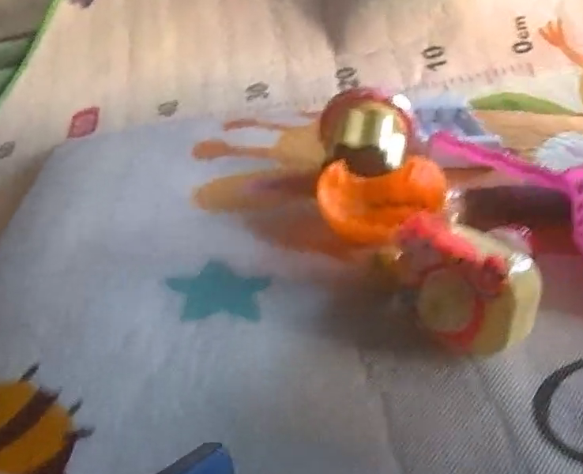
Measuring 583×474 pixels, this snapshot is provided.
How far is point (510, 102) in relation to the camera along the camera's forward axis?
1.890 ft

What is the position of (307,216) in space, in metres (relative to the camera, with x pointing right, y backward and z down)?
(0.008, -0.298, -0.010)

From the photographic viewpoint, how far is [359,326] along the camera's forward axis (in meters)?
0.23

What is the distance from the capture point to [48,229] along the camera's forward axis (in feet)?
0.96

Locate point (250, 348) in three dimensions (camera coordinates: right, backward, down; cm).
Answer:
(-1.6, -21.8, 4.1)

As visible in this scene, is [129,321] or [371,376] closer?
[371,376]

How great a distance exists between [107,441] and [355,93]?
21.6cm

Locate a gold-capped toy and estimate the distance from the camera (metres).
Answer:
[367,133], 0.300 metres

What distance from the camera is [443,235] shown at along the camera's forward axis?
209 mm

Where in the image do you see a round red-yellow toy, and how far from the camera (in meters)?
(470,291), 0.201 meters

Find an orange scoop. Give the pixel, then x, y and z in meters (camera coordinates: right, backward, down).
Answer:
[379,193], at (0.042, -0.283, -0.021)

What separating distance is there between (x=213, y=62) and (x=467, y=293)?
0.54 meters

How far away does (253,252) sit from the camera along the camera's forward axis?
0.887 feet

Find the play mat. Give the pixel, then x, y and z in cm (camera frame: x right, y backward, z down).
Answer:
(340, 418), at (1.5, -19.1, 6.0)

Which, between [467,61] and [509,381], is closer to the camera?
[509,381]

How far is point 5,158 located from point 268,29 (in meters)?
0.33

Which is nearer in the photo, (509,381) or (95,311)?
(509,381)

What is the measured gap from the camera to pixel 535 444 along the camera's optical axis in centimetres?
17.8

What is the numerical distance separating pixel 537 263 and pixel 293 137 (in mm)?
180

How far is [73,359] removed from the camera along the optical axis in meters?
0.21

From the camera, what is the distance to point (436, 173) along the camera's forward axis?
0.28 meters
